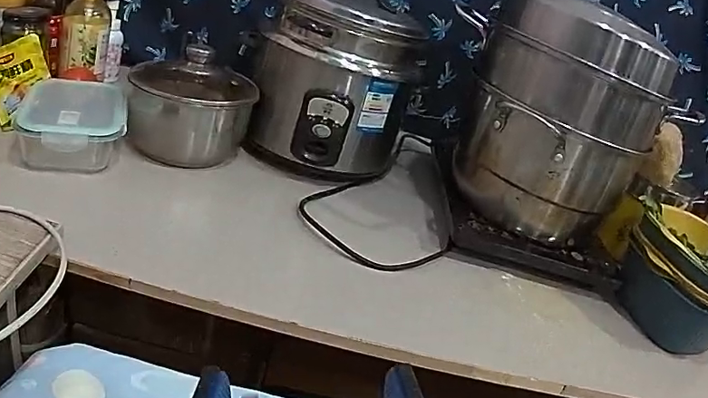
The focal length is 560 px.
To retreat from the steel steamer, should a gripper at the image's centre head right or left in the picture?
Left
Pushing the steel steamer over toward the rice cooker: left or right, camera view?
Left
